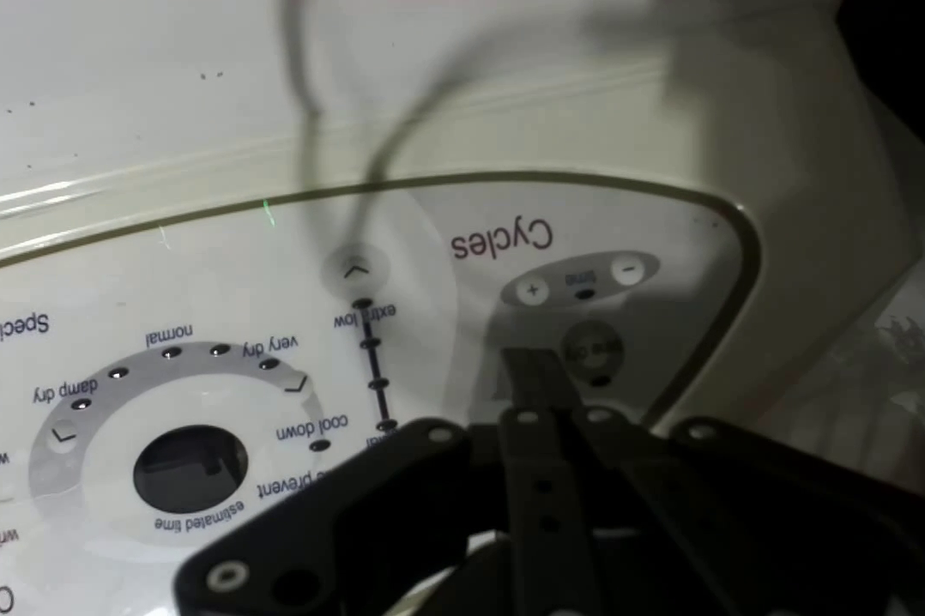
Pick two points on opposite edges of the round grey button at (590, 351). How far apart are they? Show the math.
Actual size ≈ 1.9 cm
Endpoints: (565, 338), (620, 366)
Apparent size = √((620 - 565)² + (366 - 338)²) = 62 px
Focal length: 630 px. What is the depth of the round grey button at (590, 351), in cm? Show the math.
Distance = focal length × actual size / apparent size = 630 × 1.9 / 62 = 19.3 cm
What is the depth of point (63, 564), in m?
0.185
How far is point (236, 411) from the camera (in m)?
0.189
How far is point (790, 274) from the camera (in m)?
0.192
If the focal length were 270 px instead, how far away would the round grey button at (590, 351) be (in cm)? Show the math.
Distance = focal length × actual size / apparent size = 270 × 1.9 / 62 = 8.3 cm
